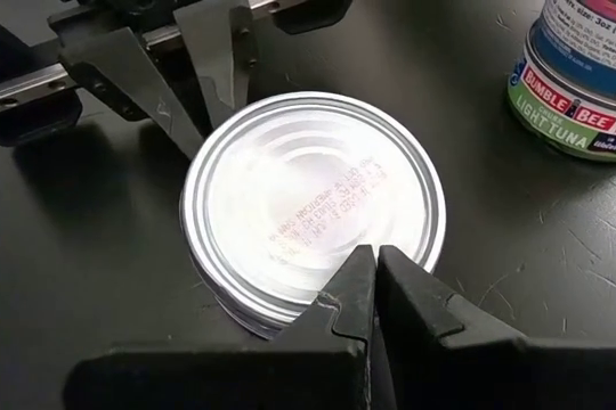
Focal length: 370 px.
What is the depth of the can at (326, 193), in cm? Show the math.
Real size ≈ 7.9 cm
Edge pixels: (190, 250), (425, 152)
Size in the image = sqrt((425 - 190)^2 + (250 - 152)^2) = 255 px
Depth = focal length * real size / size in the image = 370 * 7.9 / 255 = 11.5 cm
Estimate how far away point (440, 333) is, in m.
0.06
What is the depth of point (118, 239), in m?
0.16
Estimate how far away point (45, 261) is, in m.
0.15
